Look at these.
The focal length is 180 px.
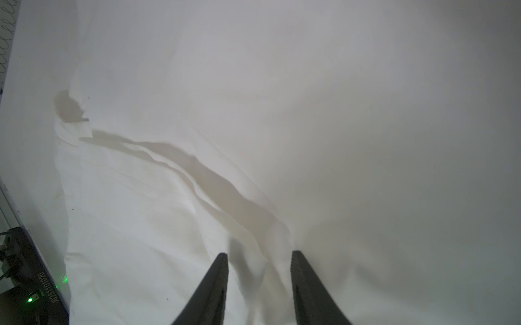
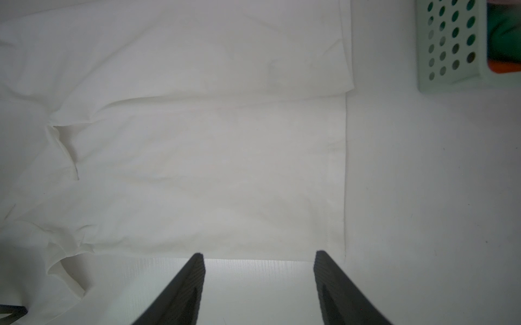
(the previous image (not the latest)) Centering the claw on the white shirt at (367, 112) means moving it 56 millimeters right and 66 millimeters up.
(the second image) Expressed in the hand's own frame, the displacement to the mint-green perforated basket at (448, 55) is 198 millimeters right, 94 millimeters up and 155 millimeters forward.
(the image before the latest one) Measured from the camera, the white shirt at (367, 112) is 96 millimeters away.
